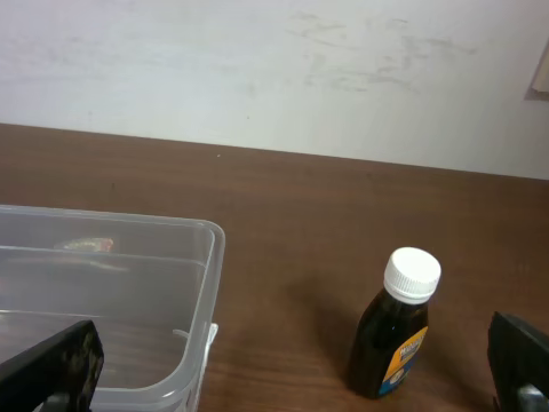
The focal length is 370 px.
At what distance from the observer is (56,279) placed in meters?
0.280

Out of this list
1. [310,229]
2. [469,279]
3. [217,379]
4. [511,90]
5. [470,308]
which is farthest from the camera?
[511,90]

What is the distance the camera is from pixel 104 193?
46.8 cm

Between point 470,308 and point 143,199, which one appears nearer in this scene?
point 470,308

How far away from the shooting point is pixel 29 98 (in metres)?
0.612

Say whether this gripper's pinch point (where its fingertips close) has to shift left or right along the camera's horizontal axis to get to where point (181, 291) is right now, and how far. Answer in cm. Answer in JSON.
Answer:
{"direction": "left", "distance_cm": 7.1}

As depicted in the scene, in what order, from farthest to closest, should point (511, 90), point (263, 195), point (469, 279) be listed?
point (511, 90)
point (263, 195)
point (469, 279)

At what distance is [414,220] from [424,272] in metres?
0.277

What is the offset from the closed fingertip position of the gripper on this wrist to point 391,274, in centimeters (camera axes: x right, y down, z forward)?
(6.7, 0.5, 12.1)

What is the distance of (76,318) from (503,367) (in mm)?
308

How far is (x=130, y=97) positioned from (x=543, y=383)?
63.7 cm

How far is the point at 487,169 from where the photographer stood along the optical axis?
2.018ft

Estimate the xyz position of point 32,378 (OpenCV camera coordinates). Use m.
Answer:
(-0.043, 0.031, 0.066)

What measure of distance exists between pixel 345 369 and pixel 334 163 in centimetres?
37.7

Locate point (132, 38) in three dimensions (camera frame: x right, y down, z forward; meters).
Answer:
(-0.213, -0.251, 0.554)

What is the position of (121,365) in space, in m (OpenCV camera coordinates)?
(-0.110, 0.115, 0.267)

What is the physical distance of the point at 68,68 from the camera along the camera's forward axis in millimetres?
583

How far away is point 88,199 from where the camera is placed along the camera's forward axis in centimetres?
45.2

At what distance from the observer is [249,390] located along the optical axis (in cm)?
25.9

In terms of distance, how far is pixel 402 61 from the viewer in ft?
1.779

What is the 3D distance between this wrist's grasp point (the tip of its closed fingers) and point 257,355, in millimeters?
206

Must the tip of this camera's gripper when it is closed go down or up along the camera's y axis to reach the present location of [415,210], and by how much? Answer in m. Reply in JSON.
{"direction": "up", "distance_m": 0.029}

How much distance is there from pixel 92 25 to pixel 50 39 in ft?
0.236

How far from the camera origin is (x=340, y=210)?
1.561ft

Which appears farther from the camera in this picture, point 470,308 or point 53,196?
point 53,196

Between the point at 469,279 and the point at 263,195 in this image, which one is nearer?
the point at 469,279

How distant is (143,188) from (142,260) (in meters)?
0.240
